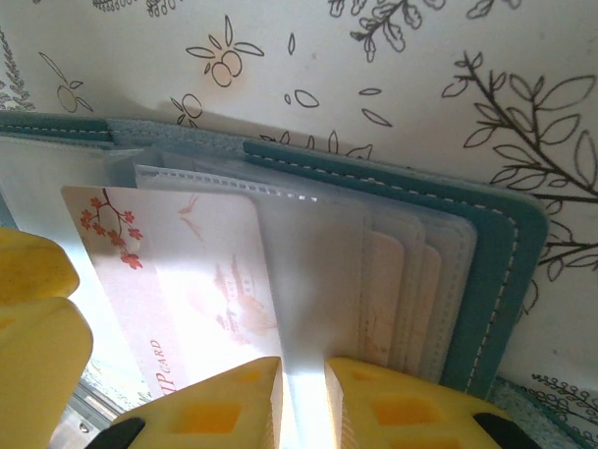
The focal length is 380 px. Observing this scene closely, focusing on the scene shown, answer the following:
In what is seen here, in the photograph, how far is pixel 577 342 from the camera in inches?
2.58

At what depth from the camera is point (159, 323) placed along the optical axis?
0.108 m

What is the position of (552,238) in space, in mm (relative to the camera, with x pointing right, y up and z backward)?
(40, -2, -60)

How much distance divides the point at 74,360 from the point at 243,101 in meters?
0.065

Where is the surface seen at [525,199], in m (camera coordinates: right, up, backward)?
(0.035, 0.004, -0.059)

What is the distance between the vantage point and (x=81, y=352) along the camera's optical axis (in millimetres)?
82

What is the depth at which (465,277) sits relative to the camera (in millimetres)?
67

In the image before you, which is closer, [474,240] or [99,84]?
[474,240]

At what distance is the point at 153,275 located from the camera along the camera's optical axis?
0.097m

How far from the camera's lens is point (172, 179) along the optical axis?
83 millimetres

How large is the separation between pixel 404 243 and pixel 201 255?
4.6 cm

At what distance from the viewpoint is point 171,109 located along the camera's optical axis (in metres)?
0.092

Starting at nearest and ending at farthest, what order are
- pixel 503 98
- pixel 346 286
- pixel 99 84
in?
pixel 503 98 → pixel 346 286 → pixel 99 84

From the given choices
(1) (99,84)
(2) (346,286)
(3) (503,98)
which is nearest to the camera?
(3) (503,98)

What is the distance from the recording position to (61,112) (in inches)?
4.69

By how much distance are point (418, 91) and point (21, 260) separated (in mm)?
95

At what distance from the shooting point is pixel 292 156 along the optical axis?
7.8 centimetres

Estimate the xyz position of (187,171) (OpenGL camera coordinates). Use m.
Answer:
(-0.024, 0.011, -0.083)

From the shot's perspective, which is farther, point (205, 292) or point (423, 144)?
point (205, 292)

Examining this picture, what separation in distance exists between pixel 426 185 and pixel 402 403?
0.132 feet

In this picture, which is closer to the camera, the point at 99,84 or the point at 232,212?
the point at 232,212
